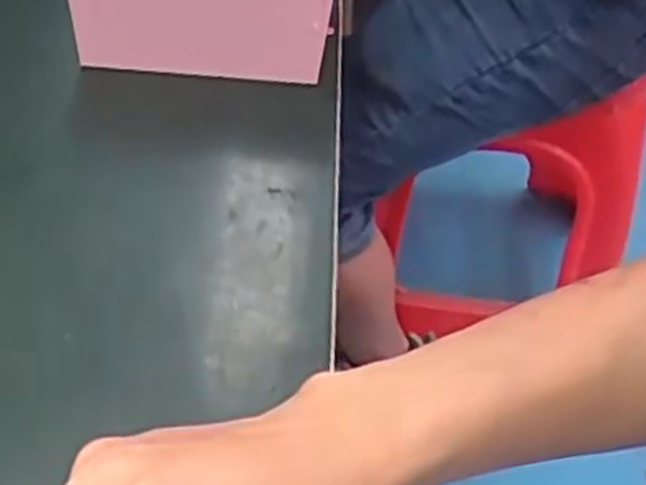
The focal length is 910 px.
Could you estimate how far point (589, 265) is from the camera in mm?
1062

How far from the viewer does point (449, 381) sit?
1.043ft

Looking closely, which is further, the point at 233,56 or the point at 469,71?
the point at 469,71

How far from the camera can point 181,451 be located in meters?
0.256

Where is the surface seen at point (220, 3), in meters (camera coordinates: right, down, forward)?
(-0.053, -0.120, 0.454)

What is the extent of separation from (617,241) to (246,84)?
67.5 cm

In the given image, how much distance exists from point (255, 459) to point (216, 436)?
17 millimetres

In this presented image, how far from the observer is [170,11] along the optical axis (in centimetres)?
45.9

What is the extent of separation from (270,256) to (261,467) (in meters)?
0.164

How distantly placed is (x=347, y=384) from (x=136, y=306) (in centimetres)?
11.9

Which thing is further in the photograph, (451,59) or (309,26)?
(451,59)

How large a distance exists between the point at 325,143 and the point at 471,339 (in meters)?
0.163

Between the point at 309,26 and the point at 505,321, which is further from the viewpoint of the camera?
the point at 309,26

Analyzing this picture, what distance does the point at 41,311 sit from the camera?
0.378 m

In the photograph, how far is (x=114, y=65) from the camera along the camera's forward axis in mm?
492

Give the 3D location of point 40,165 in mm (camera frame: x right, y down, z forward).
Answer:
(-140, -38, 435)

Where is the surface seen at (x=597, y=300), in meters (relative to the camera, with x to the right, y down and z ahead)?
(0.103, 0.022, 0.364)

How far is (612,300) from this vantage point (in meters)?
0.365

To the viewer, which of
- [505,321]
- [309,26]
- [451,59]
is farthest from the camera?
[451,59]

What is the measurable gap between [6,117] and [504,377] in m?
0.289

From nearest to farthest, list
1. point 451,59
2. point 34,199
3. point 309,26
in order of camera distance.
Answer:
1. point 34,199
2. point 309,26
3. point 451,59

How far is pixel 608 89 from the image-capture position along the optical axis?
2.897 feet

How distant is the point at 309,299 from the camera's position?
399 millimetres
